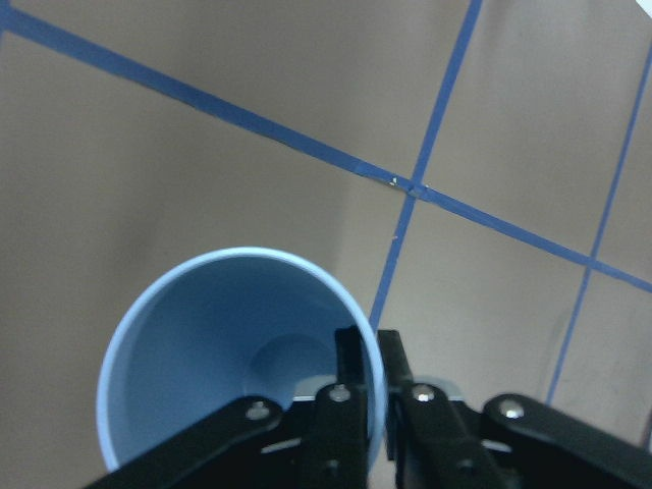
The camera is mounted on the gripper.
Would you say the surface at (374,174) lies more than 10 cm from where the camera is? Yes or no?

yes

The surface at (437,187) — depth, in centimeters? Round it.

The surface at (437,187) sits 34 cm from the camera.

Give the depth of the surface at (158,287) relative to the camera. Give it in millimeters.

Seen from the camera, the surface at (158,287) lies at a depth of 155 mm.

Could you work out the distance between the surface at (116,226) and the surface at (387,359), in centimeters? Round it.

distance from the surface at (116,226) to the surface at (387,359) is roughly 16 cm

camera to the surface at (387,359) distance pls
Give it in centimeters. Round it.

The depth of the surface at (387,359) is 13 cm.

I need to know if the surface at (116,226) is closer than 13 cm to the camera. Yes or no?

no

